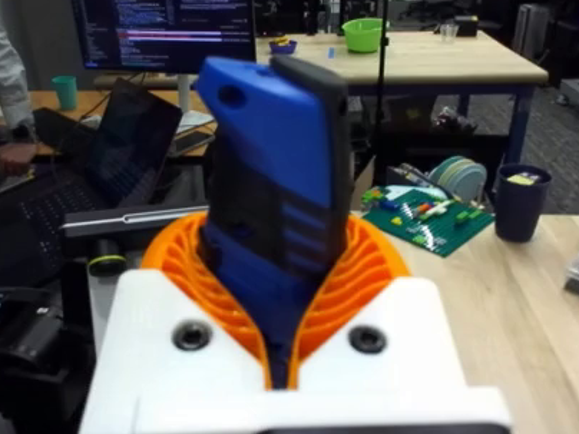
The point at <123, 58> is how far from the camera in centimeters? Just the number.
151

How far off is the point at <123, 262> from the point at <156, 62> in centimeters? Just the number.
135

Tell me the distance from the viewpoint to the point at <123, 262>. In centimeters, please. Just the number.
26

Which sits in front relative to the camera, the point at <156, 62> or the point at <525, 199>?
point at <525, 199>

